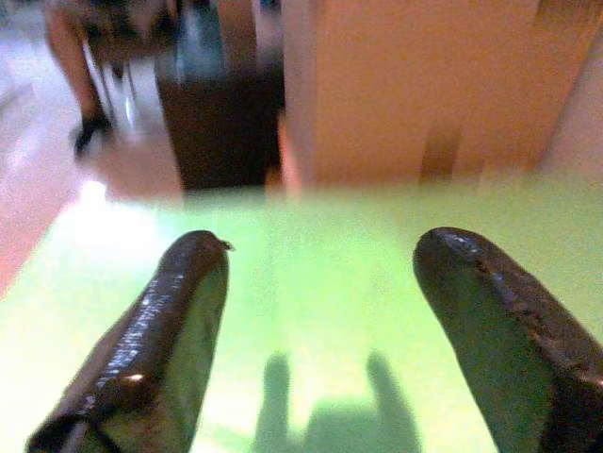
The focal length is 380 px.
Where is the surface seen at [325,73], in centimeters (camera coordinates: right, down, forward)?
(2.3, -15.1, 38.7)

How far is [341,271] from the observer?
0.34m

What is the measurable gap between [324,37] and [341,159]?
0.14m

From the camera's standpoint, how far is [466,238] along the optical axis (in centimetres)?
8.7

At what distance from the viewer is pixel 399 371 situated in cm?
26.0

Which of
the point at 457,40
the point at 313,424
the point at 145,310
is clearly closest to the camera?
the point at 145,310

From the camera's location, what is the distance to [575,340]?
60 millimetres

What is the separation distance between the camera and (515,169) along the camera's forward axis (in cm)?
49.0

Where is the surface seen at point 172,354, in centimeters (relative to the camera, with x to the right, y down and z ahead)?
(-2.1, 2.1, 6.1)

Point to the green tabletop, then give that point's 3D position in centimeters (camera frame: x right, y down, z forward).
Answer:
[312,283], at (0.8, 5.2, 32.7)

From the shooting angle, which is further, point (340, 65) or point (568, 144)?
point (568, 144)

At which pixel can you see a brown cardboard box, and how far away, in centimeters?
(414, 85), 40.4 centimeters

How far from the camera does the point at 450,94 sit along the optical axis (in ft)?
1.36

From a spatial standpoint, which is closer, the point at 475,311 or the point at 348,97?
the point at 475,311

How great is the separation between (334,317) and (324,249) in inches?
3.22

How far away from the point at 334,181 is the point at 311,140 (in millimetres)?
59

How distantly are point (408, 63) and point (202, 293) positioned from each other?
382 millimetres

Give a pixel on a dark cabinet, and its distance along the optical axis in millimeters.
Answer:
(221, 122), 816 millimeters

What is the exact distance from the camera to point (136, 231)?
383mm

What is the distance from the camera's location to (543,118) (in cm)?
45.1
